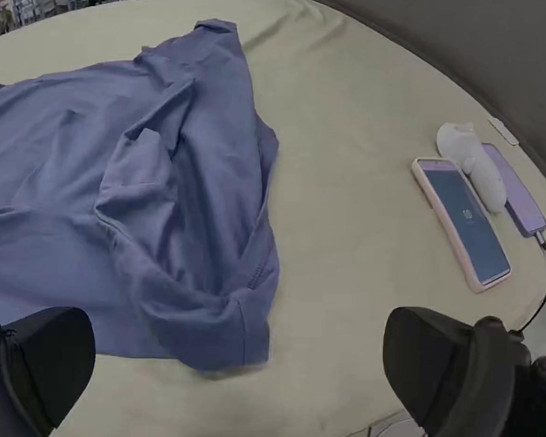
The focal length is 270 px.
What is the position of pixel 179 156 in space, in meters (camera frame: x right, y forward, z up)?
(-0.084, 0.226, 0.056)

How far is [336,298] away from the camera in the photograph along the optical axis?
18.4cm

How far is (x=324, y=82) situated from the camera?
1.222 feet

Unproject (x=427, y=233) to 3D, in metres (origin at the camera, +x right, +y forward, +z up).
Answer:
(0.146, 0.228, -0.018)

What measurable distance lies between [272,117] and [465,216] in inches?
9.56

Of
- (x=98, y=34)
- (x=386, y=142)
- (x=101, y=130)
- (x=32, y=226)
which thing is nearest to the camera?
(x=32, y=226)

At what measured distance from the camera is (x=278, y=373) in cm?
15.1

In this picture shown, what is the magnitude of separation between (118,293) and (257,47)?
0.471m

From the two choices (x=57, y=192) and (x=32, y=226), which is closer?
(x=32, y=226)

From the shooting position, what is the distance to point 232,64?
0.300 metres

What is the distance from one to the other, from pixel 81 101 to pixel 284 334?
0.356 metres

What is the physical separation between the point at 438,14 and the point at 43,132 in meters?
0.844

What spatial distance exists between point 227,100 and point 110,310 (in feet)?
0.756

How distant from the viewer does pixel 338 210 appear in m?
0.229

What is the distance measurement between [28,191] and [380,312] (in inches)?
12.68

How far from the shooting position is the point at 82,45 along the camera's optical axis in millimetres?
417

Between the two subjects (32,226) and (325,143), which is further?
(325,143)

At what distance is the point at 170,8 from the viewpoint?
0.648 meters

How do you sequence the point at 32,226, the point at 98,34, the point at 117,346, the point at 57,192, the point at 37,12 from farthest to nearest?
the point at 37,12 > the point at 98,34 > the point at 57,192 > the point at 32,226 > the point at 117,346

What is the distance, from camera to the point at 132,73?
0.304 metres

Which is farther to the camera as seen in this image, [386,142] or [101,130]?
[386,142]

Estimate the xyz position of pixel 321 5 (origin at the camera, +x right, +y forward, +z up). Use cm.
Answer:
(22.6, 82.9, 83.1)

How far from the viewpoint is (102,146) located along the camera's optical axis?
0.225 m
